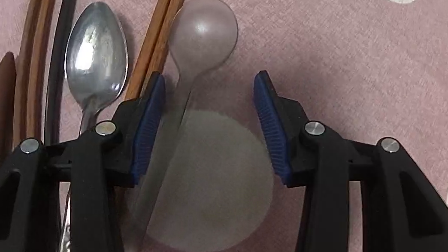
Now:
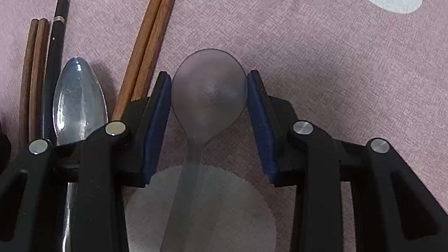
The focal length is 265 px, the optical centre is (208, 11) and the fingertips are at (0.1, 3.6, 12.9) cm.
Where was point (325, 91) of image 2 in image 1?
[325, 56]
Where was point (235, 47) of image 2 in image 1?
[246, 9]
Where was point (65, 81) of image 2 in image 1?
[83, 24]
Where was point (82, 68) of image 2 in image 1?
[102, 13]
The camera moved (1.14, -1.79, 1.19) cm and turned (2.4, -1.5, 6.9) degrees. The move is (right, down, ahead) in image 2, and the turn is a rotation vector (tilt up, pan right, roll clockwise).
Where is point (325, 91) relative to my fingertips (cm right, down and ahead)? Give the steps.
In image 1: (325, 56)
Lens distortion: too large to triangulate
Estimated depth: about 12.1 cm
Right of the camera: about 6.0 cm
Down from the camera: about 4.1 cm
Offset = (right, down, depth) - fingertips = (6.0, 4.1, 12.1) - (0.1, 3.6, 12.9) = (5.9, 0.5, -0.8) cm
Between the fingers? no
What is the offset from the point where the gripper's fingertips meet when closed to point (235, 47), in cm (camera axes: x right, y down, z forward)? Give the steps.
In image 1: (246, 9)
Lens distortion: small
Without the rotation = (246, 9) rotated by (-2.4, 1.5, -6.9) degrees = (253, 15)
Shift in y = 15 - 47 = -32 px
Pixels from centre = 15 - 11 = 4 px
Depth = (focal length * move down - pixels from centre * move ahead) / shift = (265 * (-1.79) - 4 * 1.19) / (-32) = (-474.35 - 4.76) / (-32) = -479.11 / (-32) = 15.0 cm
Right of the camera = (x - centre x) * depth / focal length = (235 - 208) * 15.0 / 265 = 1.5 cm
Down from the camera = (y - centre y) * depth / focal length = (47 - 11) * 15.0 / 265 = 2.0 cm
Offset = (right, down, depth) - fingertips = (1.5, 2.0, 15.0) - (0.1, 3.6, 12.9) = (1.4, -1.6, 2.1) cm
Between the fingers? no
